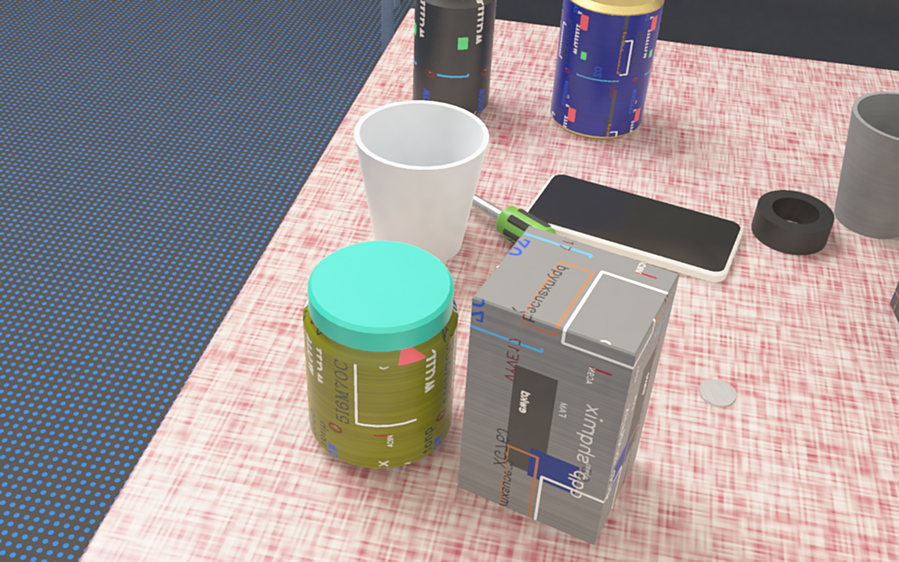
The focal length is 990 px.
- how far away is the spot at (767, 246) from the phone @ (639, 227)
Round it.
- approximately 9 centimetres
- how far away is the spot at (523, 402) from the coin @ (717, 393)
Round it.
- approximately 17 centimetres
- how far away is the box @ (561, 378) from the spot at (152, 301)
Round it.
- approximately 135 centimetres
- how far away is the spot at (722, 68) from the spot at (405, 195)
Round it.
- approximately 42 centimetres
- how far away is the spot at (463, 194) from the spot at (750, 189)
Round it.
- approximately 25 centimetres
